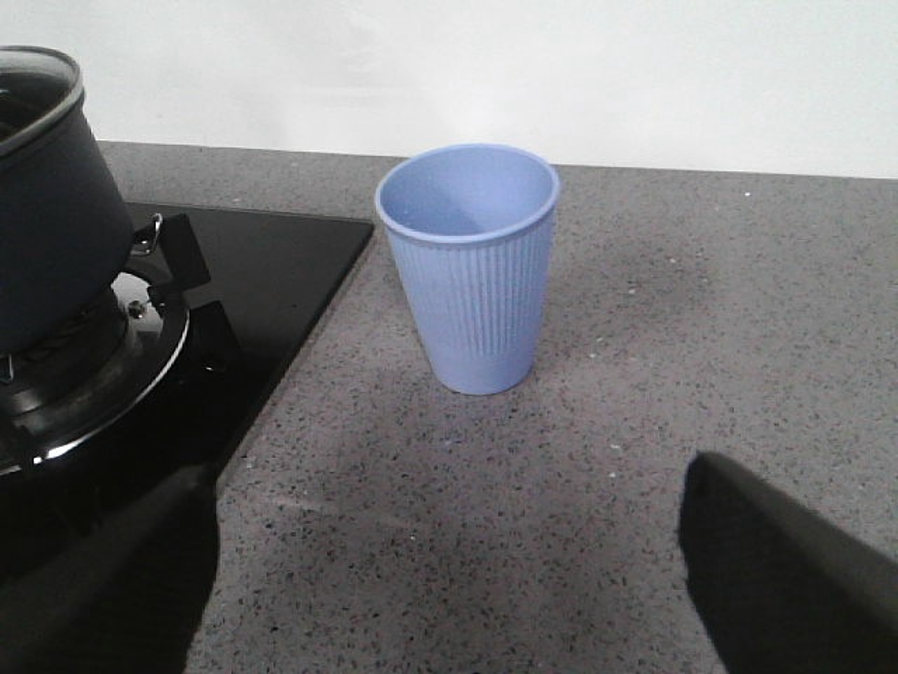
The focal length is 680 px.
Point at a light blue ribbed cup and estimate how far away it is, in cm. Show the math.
Position in the image: (466, 211)
Edges: (451, 147), (527, 371)
Size in pixels = √((527 − 451)² + (371 − 147)²) = 237 px
Physical size ≈ 11.8 cm
Depth = focal length × physical size / size in pixels = 680 × 11.8 / 237 = 33.9 cm
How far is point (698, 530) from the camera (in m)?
0.110
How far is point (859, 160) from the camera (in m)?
0.475
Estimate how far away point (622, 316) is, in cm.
39.1
